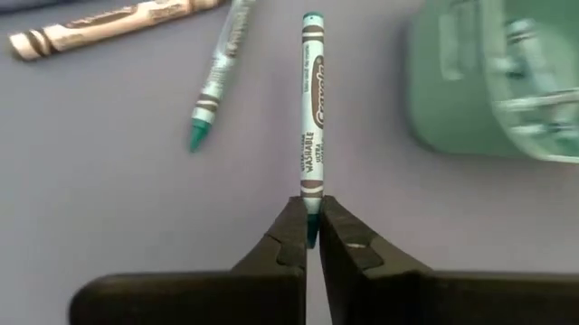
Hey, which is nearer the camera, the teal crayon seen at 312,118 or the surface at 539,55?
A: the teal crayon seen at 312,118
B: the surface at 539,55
A
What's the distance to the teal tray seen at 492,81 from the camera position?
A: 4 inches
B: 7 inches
A
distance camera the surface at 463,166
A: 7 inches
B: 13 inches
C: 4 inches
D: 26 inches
A
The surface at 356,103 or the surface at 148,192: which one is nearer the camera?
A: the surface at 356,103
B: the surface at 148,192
B
